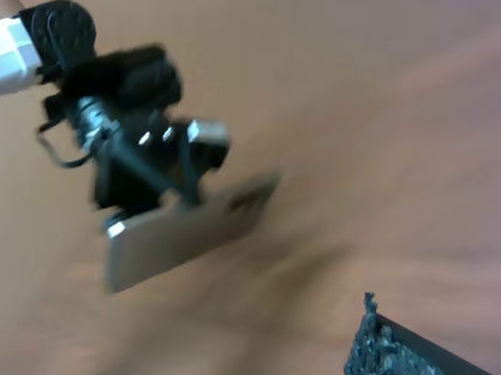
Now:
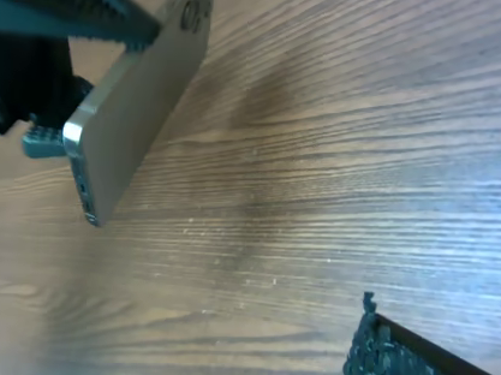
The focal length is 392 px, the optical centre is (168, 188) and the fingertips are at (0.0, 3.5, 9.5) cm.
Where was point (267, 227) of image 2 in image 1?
[279, 346]
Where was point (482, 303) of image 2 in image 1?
out of view
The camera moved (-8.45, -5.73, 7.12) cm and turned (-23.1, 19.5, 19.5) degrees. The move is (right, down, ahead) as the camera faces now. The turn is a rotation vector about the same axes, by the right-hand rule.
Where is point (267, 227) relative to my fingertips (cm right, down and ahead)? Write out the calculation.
In image 1: (279, 346)
Lens distortion: small
Without the rotation = (279, 346) rotated by (23.1, -19.5, -19.5) degrees = (157, 159)
Parallax in x = 157 − 267 = -110 px
Pixels from centre = 157 − 168 = -11 px
Depth = (focal length × move right − pixels from centre × move ahead) ÷ parallax = (392 × (-8.45) − (-11) × 7.12) ÷ (-110) = (-3312.4 − (-78.32)) ÷ (-110) = -3234.08 ÷ (-110) = 29.4 cm
Right of the camera = (x − centre x) × depth ÷ focal length = (267 − 168) × 29.4 ÷ 392 = 7.4 cm
Down from the camera = (y − centre y) × depth ÷ focal length = (227 − 188) × 29.4 ÷ 392 = 2.9 cm
From the fingertips = (right, down, depth) − fingertips = (7.4, 2.9, 29.4) − (0.0, 3.5, 9.5) = (7.4, -0.6, 19.9) cm
Would the fingertips close on that exact spot? no
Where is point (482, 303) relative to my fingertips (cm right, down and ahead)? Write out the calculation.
In image 1: out of view, so can't triangulate
Depth by eye ≈ 20.6 cm
Right of the camera ≈ 16.8 cm
Down from the camera ≈ 6.1 cm
From the fingertips = (right, down, depth) − fingertips = (16.8, 6.1, 20.6) − (0.0, 3.5, 9.5) = (16.8, 2.6, 11.1) cm
Would the fingertips close on that exact spot? no
